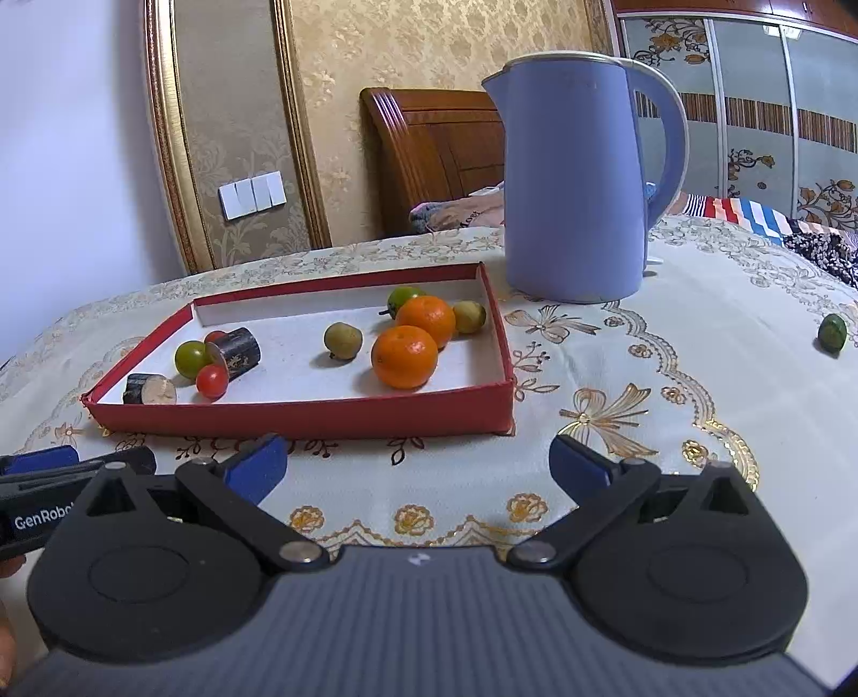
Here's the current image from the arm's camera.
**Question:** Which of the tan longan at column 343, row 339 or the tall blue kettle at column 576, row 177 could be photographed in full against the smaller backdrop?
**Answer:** the tan longan

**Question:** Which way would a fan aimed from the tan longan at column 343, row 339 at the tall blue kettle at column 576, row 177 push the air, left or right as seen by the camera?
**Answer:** right

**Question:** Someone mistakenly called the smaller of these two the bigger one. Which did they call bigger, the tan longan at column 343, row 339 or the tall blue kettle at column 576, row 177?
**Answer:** the tan longan

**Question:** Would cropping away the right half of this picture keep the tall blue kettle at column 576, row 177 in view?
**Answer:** no

